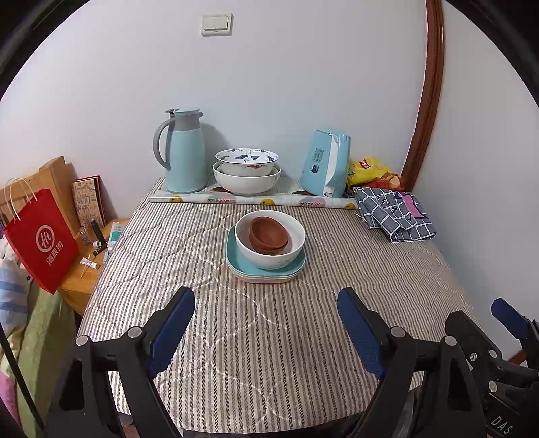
Should a person facing the camera turn left to look at the blue kettle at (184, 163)?

no

If the blue kettle were pushed a little toward the left edge of the frame, would it get farther from the centre?

yes

